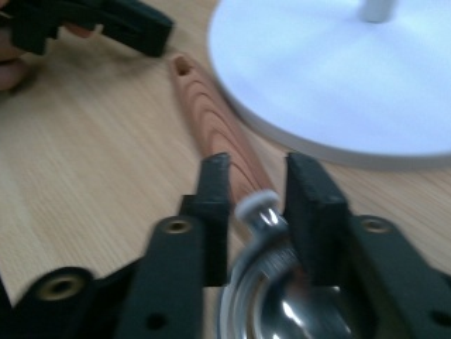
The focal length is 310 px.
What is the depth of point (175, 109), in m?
0.184
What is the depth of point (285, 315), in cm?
9.1
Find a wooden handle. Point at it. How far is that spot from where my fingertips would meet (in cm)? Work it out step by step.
Where the fingertips would meet: at (264, 187), depth ≈ 11.2 cm
Wooden handle: at (214, 126), depth ≈ 15.5 cm
Forward = object depth − fingertip depth = 15.5 − 11.2 = 4.3 cm
Right of the fingertips ≈ -2.2 cm
Down from the fingertips ≈ -2.8 cm
Total distance = √(forward² + right² + down²) = √(4.3² + (-2.2)² + (-2.8)²) = 5.6 cm
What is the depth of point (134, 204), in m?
0.155
